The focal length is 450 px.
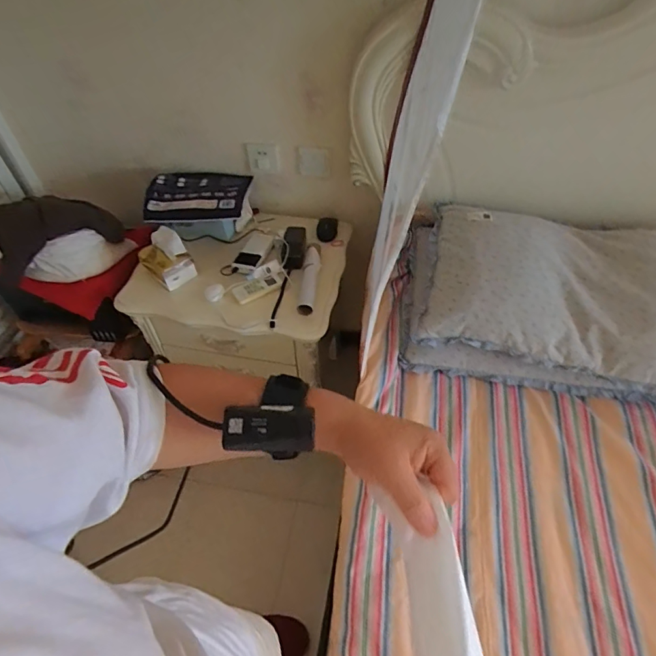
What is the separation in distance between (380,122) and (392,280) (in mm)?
406

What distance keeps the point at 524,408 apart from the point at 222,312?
0.762 meters

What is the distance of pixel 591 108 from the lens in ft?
3.581

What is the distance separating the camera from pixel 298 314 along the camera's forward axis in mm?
1141

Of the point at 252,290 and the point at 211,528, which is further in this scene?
the point at 211,528

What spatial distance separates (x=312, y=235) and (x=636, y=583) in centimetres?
110.9

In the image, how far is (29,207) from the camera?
112.9 centimetres

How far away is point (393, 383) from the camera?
103.7 centimetres

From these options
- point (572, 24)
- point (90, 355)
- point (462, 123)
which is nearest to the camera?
point (90, 355)

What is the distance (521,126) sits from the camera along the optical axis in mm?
1129

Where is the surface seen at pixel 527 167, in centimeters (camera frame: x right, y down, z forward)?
(53.4, -42.8, 121.1)

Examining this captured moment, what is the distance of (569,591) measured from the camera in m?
0.807

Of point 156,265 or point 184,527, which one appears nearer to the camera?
point 156,265

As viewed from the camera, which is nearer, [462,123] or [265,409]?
[265,409]

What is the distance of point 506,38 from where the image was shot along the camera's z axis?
0.960 metres

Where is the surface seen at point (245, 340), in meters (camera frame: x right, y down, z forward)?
(-0.214, 0.033, 1.177)

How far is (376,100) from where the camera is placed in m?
1.118

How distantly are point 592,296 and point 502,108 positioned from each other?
0.495 metres

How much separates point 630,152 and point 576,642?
3.632 feet

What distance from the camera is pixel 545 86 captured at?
3.468 feet

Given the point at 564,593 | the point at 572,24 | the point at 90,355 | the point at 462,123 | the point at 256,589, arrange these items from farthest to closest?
the point at 256,589 > the point at 462,123 > the point at 572,24 > the point at 564,593 > the point at 90,355

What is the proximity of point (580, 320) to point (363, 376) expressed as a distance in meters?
0.502

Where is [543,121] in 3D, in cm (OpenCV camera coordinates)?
(53.2, -50.9, 111.7)
